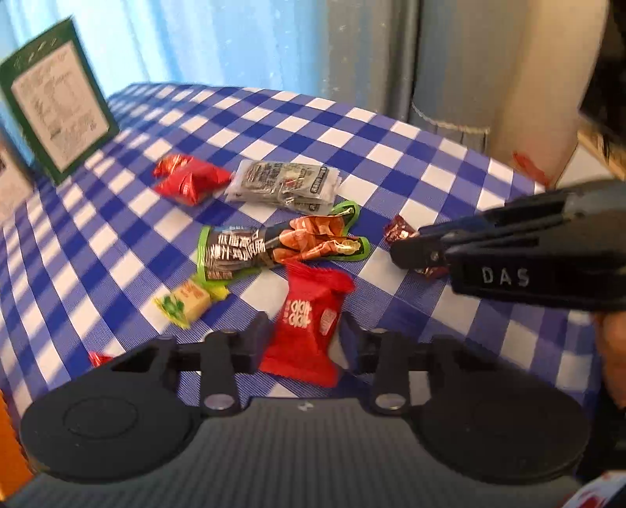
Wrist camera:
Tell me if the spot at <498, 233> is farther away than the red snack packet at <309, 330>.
no

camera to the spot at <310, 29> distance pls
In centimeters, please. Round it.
approx. 78 cm

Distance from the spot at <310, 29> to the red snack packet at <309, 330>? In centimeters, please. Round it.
approx. 100 cm

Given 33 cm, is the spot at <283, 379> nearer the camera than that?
yes

